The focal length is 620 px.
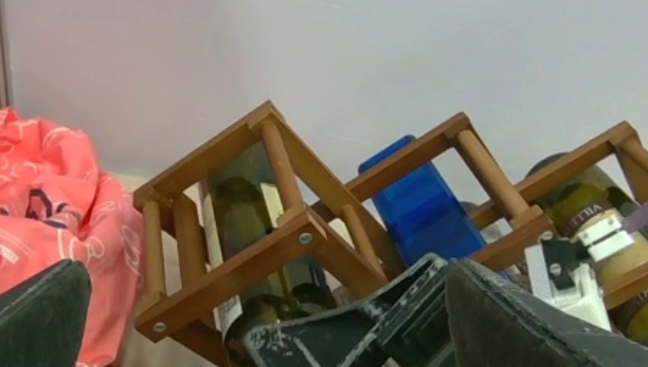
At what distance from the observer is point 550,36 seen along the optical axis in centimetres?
66.6

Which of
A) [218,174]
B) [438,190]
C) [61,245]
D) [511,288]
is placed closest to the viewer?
[511,288]

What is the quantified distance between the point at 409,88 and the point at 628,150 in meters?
0.24

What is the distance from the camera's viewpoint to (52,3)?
24.71 inches

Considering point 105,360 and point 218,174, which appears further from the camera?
point 218,174

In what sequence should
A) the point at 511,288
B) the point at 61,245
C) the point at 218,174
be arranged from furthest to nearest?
the point at 218,174 → the point at 61,245 → the point at 511,288

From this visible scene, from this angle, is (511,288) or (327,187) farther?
(327,187)

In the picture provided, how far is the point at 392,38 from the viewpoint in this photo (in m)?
0.66

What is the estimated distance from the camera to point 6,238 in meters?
0.38

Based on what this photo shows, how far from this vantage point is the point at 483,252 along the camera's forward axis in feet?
1.31

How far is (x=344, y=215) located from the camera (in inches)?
19.07

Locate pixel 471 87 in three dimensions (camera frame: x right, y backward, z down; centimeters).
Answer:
(15.8, -69.5, -10.4)

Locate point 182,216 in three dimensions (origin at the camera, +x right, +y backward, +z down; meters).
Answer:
(-0.102, -0.439, 0.024)

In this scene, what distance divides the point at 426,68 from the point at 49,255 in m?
0.45

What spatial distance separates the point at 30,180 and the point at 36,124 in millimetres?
138

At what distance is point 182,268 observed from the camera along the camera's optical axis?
39.3 cm

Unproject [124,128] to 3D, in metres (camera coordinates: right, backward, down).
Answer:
(-0.235, -0.713, -0.064)

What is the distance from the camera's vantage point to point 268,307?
1.203 feet

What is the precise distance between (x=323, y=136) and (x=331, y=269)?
365 mm

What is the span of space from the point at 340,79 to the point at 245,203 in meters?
0.30

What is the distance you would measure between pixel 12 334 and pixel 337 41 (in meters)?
0.59

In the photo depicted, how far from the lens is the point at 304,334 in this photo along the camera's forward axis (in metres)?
0.32

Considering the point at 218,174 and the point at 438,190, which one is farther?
the point at 438,190
